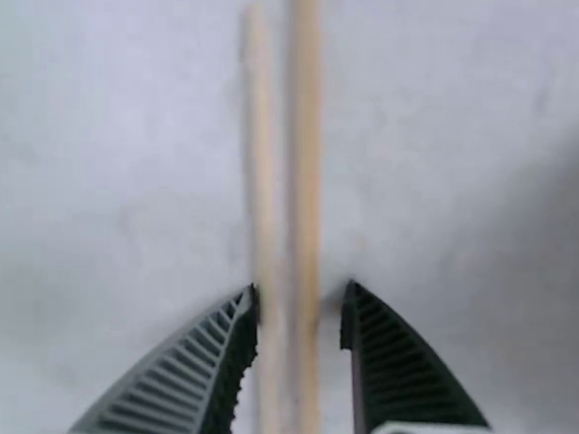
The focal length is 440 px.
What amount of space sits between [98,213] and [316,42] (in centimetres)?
7.7

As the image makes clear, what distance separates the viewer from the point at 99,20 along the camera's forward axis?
0.116 meters

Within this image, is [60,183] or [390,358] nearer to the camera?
[390,358]

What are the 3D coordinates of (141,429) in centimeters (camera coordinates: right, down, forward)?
(-2.7, 3.8, 8.0)

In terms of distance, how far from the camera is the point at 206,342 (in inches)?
3.97

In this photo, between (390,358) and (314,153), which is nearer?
(390,358)

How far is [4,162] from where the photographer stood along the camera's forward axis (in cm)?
12.6

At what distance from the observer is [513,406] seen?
135 mm

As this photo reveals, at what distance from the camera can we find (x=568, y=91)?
11.4 centimetres

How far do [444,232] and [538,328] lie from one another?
0.132 ft

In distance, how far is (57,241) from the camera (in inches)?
5.16

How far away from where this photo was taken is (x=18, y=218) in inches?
5.11

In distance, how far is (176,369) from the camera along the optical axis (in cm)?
9.3

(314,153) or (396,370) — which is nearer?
(396,370)

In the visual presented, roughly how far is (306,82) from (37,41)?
0.072m

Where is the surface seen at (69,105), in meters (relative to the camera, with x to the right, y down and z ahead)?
(-0.060, -0.030, 0.121)

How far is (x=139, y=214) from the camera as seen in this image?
0.422ft

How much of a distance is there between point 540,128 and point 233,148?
81mm

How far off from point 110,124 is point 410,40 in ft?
0.270

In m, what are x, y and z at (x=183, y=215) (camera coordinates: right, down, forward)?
(-0.030, 0.000, 0.128)

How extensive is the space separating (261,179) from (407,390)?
0.066 meters
